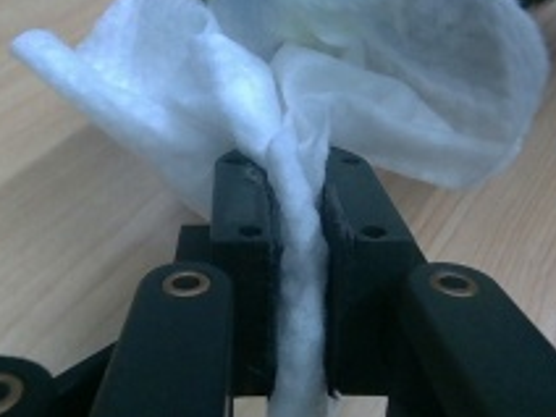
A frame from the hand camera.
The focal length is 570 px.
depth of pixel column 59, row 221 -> Roughly 16.0 cm.
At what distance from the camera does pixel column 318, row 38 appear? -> Roughly 9.0 cm.
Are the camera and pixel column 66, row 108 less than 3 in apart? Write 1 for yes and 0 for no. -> 0
